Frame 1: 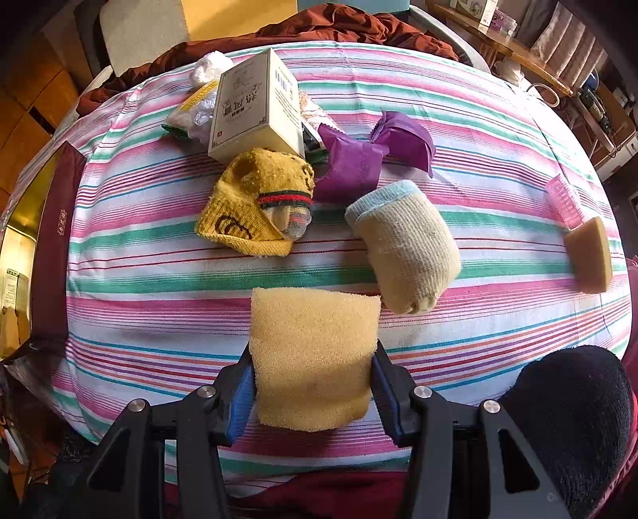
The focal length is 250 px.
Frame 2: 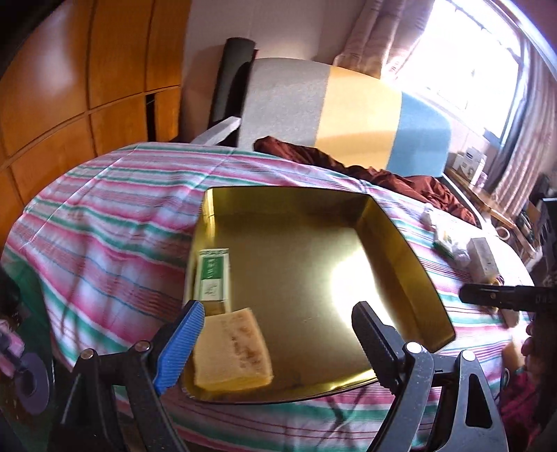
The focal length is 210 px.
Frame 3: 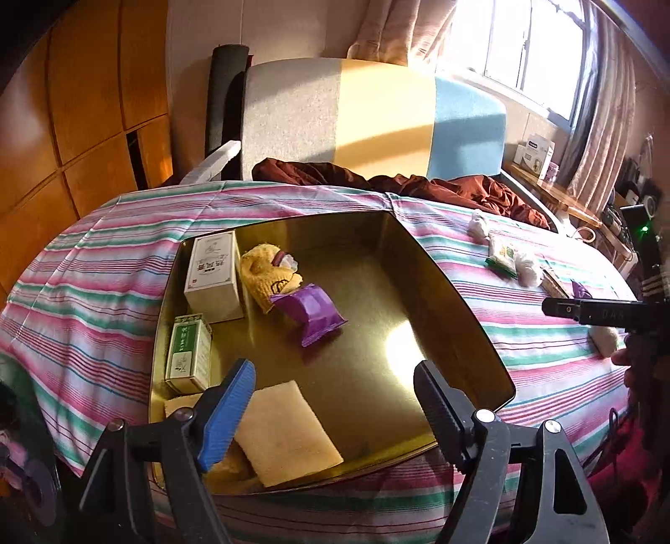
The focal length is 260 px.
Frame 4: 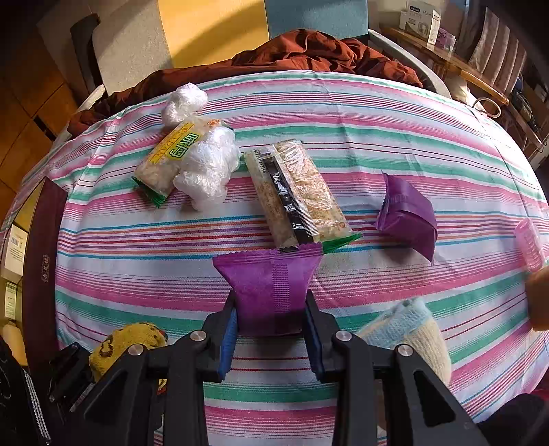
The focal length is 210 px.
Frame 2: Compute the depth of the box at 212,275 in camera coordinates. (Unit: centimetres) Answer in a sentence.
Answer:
Judging by eye, the box at 212,275 is 21.2 centimetres from the camera.
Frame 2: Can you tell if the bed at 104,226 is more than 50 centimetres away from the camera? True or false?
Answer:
false
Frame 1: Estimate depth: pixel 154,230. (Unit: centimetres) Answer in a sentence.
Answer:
Along the camera's viewing axis, pixel 154,230 is 17.6 centimetres out.
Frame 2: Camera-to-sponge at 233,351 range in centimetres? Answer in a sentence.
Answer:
The distance from the camera to the sponge at 233,351 comes out to 15.6 centimetres.
